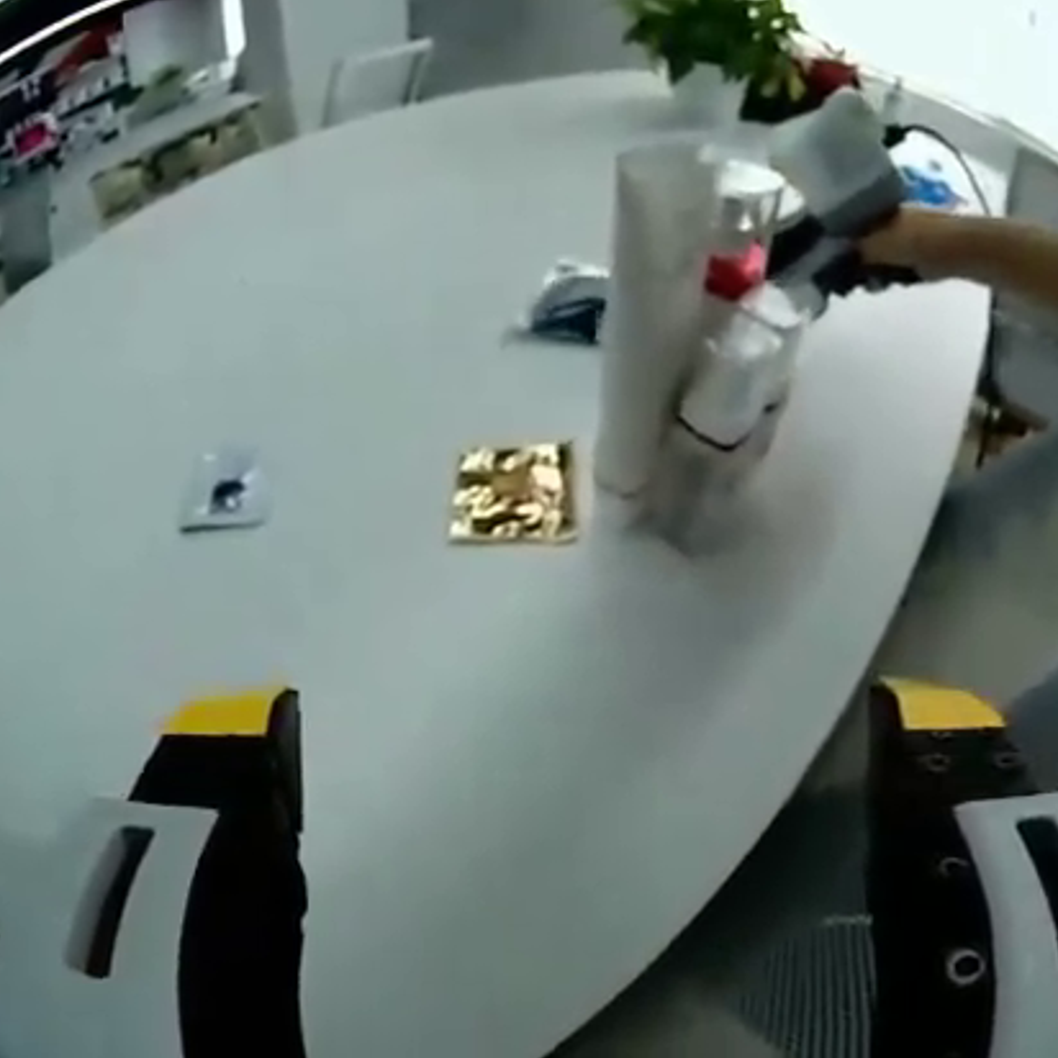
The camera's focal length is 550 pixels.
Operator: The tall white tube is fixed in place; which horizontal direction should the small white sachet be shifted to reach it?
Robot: right
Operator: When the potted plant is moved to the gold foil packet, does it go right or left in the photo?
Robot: left
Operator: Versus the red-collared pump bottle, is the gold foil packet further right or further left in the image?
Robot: left
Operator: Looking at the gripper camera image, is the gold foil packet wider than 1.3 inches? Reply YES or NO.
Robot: YES.
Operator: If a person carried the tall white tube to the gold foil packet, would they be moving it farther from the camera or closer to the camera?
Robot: farther
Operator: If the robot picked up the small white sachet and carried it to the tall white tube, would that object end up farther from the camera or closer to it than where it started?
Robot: closer
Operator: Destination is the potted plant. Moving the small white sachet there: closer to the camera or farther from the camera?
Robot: farther
